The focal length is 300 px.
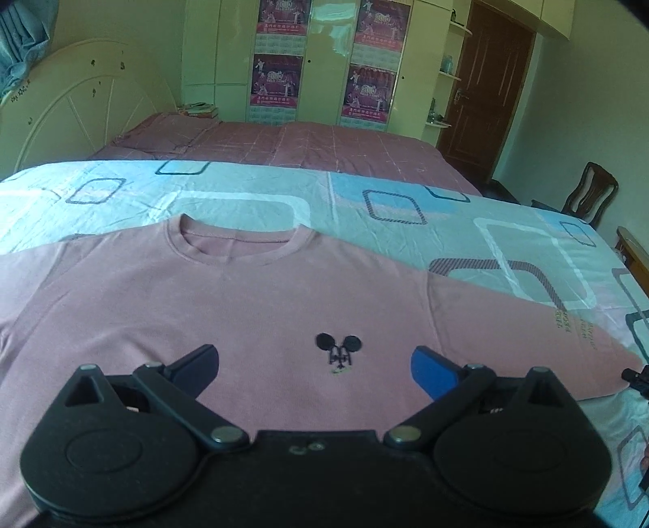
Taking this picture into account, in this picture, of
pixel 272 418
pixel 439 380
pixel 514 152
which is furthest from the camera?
pixel 514 152

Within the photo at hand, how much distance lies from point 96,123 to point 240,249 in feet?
4.53

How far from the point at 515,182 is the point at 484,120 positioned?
73.5 centimetres

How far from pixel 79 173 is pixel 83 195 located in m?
0.13

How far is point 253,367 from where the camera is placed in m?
0.25

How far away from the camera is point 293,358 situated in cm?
26.5

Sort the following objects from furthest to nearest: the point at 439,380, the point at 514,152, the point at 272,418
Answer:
the point at 514,152, the point at 272,418, the point at 439,380

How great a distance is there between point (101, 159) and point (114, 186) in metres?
0.93

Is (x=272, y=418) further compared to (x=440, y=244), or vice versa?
(x=440, y=244)

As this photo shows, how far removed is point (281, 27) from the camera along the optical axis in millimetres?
1679

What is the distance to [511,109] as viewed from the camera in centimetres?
238.4

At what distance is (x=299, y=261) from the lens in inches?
14.51

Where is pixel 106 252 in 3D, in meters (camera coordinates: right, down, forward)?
(-0.284, -0.032, 0.331)

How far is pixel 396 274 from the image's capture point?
1.226ft

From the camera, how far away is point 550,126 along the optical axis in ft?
6.55

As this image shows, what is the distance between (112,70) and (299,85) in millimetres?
1439

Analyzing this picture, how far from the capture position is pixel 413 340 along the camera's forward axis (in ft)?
0.97

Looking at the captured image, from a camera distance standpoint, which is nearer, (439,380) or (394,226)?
(439,380)

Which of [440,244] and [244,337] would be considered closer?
[244,337]

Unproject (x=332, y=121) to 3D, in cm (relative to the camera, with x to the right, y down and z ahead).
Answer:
(11.8, -125.5, 222.2)

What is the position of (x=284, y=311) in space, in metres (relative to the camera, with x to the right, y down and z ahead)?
(-0.035, 0.036, 0.305)

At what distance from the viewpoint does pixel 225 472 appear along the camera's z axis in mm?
47

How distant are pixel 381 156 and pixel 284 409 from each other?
1.40 meters
